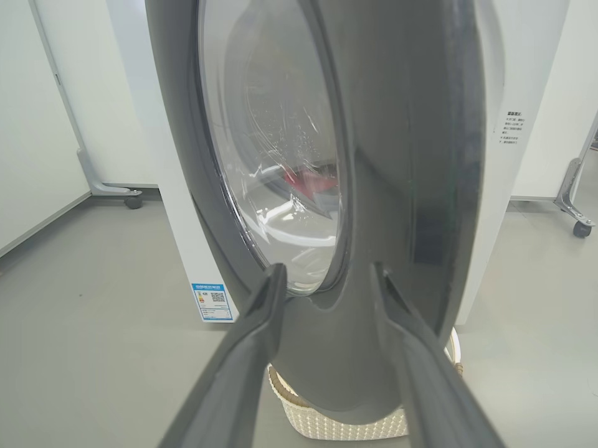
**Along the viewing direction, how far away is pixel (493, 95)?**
398 millimeters

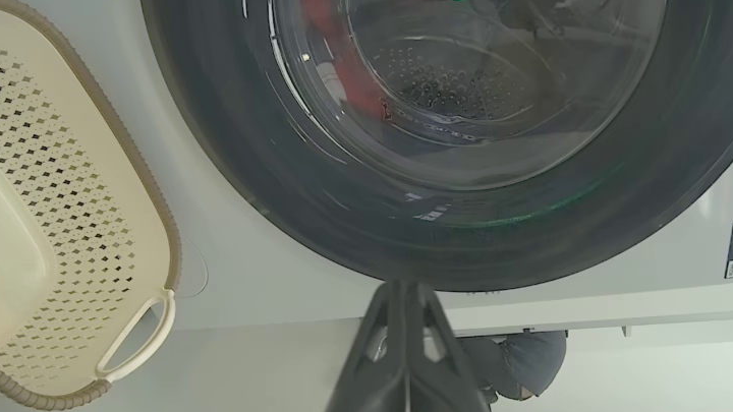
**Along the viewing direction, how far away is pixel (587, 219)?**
423 millimeters

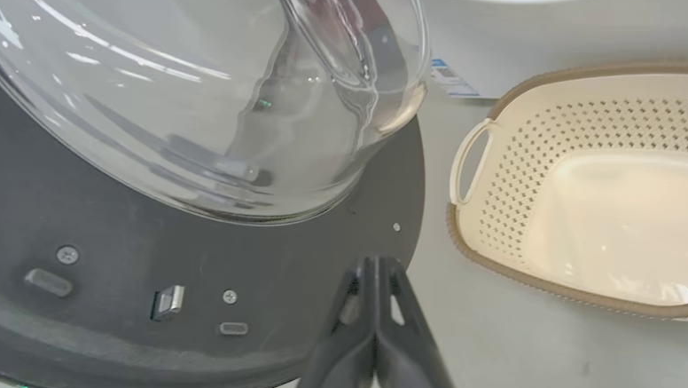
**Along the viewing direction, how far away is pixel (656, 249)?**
494 millimeters

